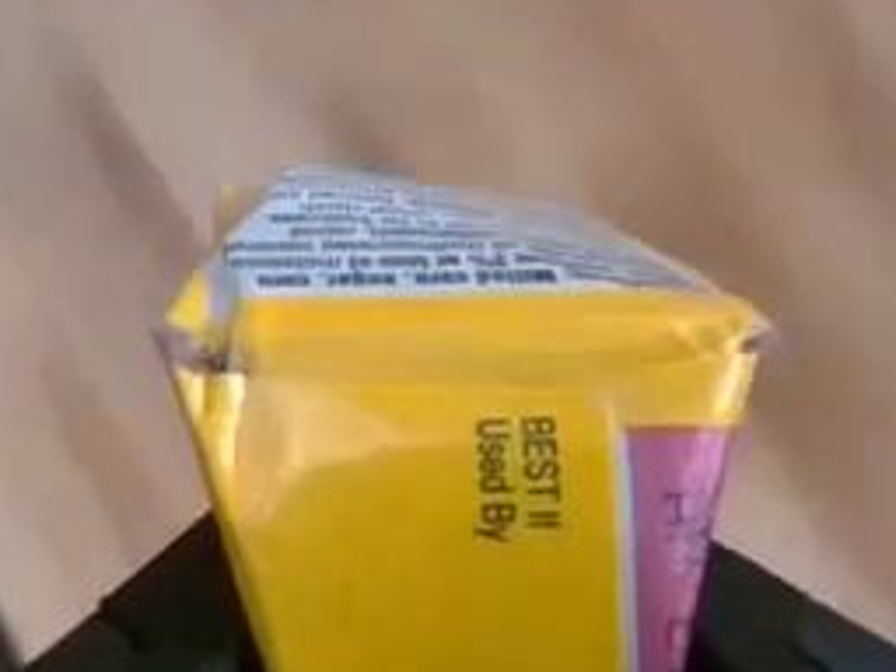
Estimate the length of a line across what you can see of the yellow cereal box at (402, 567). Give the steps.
Real span ≈ 2.9 cm
Opposite edges: (227, 537), (689, 618)
Span in pixels = √((689 - 227)² + (618 - 537)²) = 469 px
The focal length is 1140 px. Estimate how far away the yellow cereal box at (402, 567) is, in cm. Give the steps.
Depth = focal length · real span / span in pixels = 1140 · 2.9 / 469 = 7.0 cm
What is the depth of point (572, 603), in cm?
6.8
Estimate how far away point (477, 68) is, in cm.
31.4
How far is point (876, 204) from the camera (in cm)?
29.6
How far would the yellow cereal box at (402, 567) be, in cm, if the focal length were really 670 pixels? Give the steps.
Depth = focal length · real span / span in pixels = 670 · 2.9 / 469 = 4.1 cm
